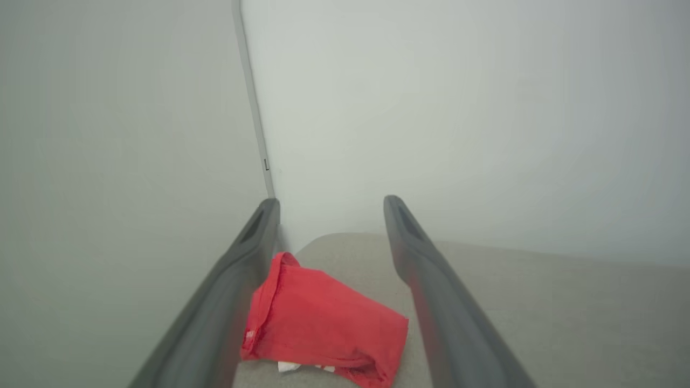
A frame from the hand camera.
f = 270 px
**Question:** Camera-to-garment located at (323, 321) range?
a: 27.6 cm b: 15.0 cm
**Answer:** a

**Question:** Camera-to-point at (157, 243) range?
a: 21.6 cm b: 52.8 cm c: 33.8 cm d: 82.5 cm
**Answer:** b

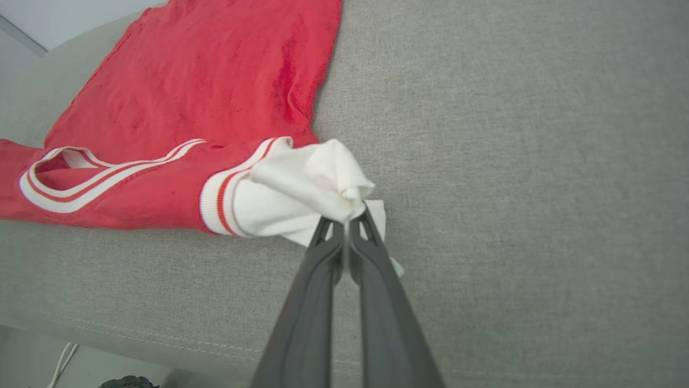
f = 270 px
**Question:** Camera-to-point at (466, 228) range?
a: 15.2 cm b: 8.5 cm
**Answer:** a

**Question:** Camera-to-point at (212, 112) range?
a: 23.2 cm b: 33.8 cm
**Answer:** a

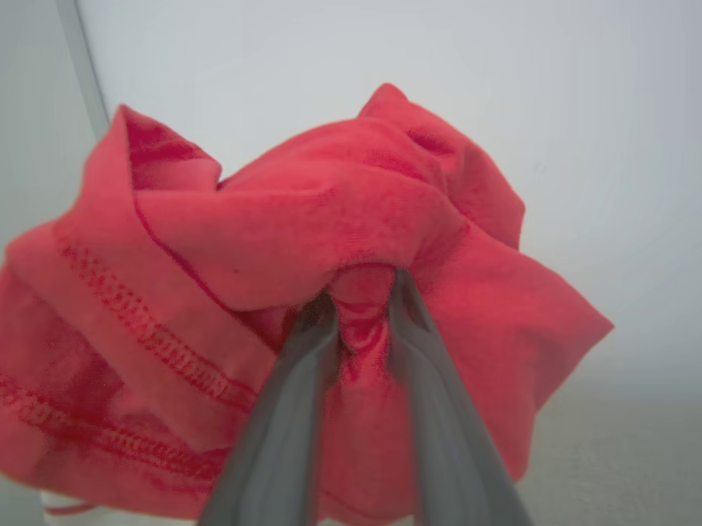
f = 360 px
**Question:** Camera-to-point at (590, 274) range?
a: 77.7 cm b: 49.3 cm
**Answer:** b

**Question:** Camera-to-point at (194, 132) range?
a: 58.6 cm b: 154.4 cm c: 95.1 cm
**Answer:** a

